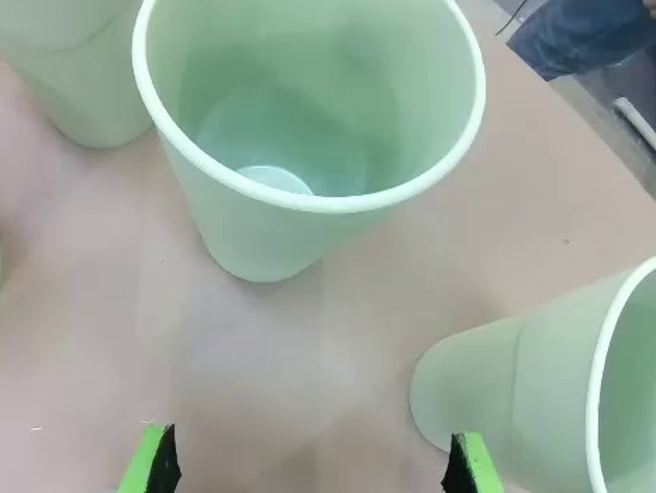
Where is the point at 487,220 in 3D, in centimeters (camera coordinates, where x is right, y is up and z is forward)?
(9.7, 1.7, 29.7)

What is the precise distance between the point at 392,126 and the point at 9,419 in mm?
232

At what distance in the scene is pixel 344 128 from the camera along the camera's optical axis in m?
0.209

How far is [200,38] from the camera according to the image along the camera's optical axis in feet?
0.475

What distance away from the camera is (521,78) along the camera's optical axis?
13.04 inches

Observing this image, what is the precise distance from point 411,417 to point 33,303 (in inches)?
8.33

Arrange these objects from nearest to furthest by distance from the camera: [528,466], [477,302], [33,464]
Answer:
[528,466], [33,464], [477,302]

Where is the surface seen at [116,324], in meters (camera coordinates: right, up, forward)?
(-0.107, -0.039, 0.238)

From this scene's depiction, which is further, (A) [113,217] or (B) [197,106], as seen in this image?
(A) [113,217]

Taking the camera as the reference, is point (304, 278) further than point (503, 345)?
Yes

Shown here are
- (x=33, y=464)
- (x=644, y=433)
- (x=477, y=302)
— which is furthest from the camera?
(x=477, y=302)

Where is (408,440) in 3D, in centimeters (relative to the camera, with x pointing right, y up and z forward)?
(4.5, -10.3, 25.6)

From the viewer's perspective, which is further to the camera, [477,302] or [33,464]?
[477,302]

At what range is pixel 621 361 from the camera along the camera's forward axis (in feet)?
0.604

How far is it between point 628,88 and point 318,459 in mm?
1940

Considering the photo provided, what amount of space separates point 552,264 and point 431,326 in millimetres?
96

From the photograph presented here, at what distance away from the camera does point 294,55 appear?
176 millimetres

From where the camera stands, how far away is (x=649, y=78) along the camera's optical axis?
1682 mm

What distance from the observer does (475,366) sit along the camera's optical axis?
18.6 cm

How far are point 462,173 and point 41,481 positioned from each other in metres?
0.296

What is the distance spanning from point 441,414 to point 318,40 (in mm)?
165

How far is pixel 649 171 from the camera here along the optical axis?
5.125 feet

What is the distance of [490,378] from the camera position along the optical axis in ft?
0.556
